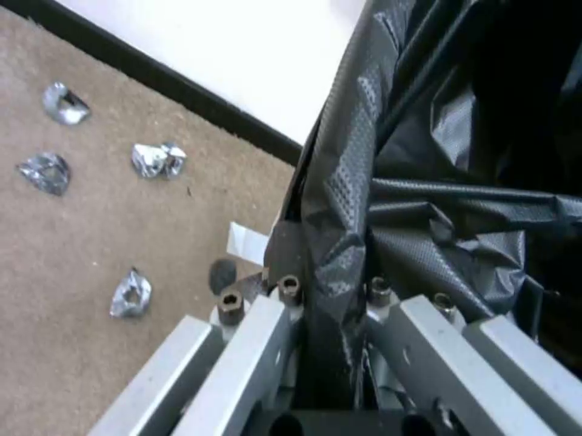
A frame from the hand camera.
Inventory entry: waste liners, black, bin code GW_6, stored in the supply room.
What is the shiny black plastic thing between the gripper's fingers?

A plastic trash bag

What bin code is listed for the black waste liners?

The bin code listed is GW_6.

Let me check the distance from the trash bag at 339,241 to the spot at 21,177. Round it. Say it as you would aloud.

Fifty-seven centimetres

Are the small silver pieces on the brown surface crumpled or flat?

Crumpled

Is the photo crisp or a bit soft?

A bit soft and blurry

